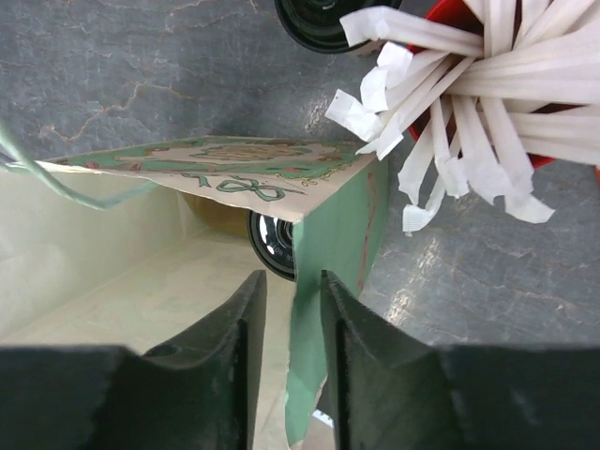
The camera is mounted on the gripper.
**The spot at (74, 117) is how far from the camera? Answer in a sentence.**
The depth is 486mm.

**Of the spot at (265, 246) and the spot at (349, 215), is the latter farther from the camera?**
No.

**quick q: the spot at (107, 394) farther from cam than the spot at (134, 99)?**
No.

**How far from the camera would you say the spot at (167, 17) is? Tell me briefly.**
404mm.

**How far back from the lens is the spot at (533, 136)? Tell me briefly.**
Maybe 190mm.

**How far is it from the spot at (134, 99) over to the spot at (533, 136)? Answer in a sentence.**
I'd say 428mm.

